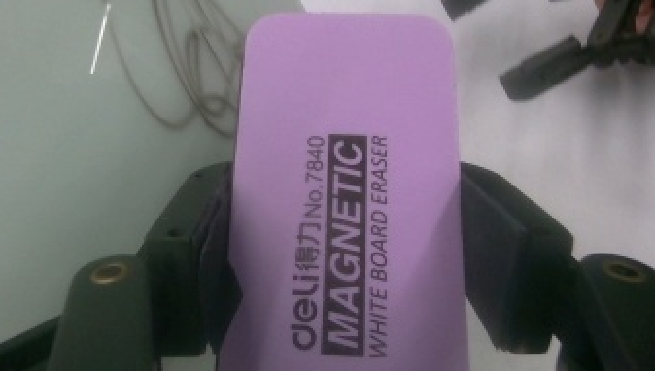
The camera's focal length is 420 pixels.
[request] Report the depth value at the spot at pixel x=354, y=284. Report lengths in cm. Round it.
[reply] It's about 8 centimeters away.
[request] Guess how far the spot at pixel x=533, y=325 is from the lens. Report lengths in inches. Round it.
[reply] Depth: 3 inches.
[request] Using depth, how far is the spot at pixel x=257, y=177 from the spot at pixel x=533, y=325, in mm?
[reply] My estimate is 57 millimeters.
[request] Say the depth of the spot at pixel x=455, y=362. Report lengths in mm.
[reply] I'd estimate 83 millimeters.
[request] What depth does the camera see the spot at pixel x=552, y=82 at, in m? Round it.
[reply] It's about 0.23 meters away.
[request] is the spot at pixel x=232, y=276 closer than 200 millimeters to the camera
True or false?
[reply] true
